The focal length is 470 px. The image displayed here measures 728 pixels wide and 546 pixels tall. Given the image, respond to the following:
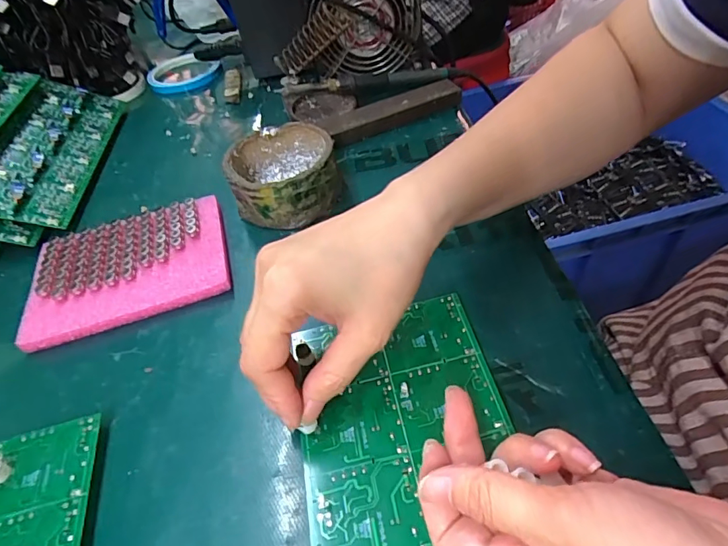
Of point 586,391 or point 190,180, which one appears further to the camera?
point 190,180

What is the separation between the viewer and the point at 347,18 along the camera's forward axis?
1.548ft

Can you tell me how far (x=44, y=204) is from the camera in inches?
16.19

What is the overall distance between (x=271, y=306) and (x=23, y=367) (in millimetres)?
228

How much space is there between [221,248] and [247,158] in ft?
0.320

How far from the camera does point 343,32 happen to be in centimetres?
47.3

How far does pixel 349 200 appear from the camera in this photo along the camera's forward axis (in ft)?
1.328

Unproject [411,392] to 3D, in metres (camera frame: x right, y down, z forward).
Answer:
(0.027, 0.067, 0.259)

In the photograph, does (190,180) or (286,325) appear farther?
(190,180)

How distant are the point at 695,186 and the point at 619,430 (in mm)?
943

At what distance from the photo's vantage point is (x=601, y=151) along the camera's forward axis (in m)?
0.310

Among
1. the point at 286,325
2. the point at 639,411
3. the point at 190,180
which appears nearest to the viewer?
the point at 286,325

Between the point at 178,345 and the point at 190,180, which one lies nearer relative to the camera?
the point at 178,345

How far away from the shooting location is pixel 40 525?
236 mm

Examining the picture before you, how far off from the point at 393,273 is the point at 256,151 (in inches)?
9.60

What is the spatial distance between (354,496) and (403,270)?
11.2cm

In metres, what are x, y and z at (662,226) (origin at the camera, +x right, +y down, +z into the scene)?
(0.510, -0.079, 0.783)

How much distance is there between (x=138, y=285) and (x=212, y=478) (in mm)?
159

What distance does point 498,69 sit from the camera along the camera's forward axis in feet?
3.765

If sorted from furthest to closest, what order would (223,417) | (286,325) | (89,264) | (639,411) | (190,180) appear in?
(190,180) > (89,264) > (223,417) > (639,411) > (286,325)

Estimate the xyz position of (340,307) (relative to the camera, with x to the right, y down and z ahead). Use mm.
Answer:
(-11, 16, 220)

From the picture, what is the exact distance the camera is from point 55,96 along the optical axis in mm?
507

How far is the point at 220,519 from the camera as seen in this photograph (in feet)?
0.774
